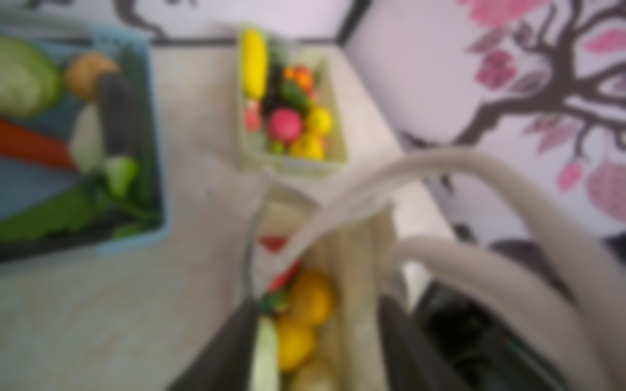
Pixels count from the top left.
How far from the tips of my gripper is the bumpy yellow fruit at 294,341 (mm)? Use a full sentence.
Right now, the bumpy yellow fruit at 294,341 is 239 millimetres from the gripper tips.
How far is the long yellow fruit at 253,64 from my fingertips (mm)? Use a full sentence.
Measured at the fingertips, my distance to the long yellow fruit at 253,64 is 429 millimetres.
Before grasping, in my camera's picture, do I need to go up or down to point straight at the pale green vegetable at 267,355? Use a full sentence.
To face the pale green vegetable at 267,355 head-on, the arm should shift in its camera frame down.
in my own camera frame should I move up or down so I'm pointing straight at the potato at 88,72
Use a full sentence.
To aim directly at the potato at 88,72, the end effector must shift, in its own camera frame, up.
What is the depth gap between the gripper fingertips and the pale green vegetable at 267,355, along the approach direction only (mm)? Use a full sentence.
Moving straight along its axis, the tool tip reaches the level of the pale green vegetable at 267,355 after 81 millimetres.
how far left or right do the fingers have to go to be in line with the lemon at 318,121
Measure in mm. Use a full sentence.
The left/right displacement of the lemon at 318,121 relative to the tool tip is 9 millimetres to the right.
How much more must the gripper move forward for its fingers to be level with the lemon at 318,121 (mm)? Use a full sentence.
The fingertips would draw level with the lemon at 318,121 after a forward move of 368 millimetres.
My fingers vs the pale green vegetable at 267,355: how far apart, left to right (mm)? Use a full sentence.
Centering the tool tip on the pale green vegetable at 267,355 calls for a sideways translation of 54 millimetres to the left.
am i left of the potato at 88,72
no
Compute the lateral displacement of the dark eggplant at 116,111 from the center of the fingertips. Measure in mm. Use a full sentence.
Lining my fingers up with the dark eggplant at 116,111 takes a sideways move of 234 millimetres to the left.
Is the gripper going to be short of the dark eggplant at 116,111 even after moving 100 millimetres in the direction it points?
yes
